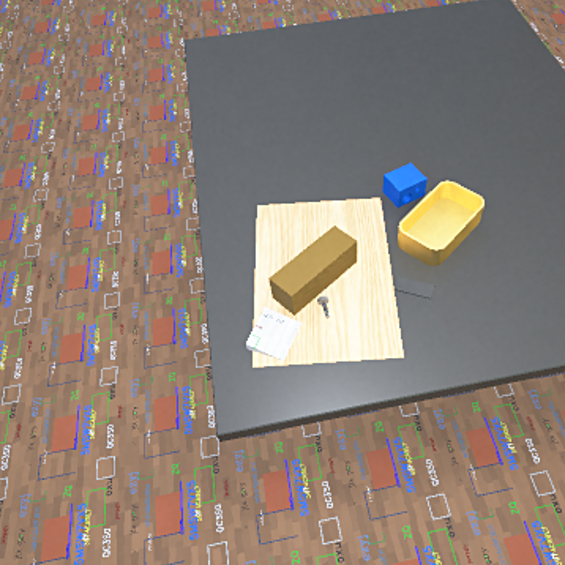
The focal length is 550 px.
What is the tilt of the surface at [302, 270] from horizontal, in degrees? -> 0
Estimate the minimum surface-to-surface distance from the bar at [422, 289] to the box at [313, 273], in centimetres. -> 8
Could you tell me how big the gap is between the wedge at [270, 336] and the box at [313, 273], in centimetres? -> 1
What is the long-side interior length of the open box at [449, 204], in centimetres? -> 15
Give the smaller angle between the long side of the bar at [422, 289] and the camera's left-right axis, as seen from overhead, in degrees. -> 22
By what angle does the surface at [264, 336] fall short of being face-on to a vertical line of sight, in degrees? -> 16
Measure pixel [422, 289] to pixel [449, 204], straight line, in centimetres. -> 21
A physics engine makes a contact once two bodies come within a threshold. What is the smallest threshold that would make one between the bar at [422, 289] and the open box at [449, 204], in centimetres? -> 4
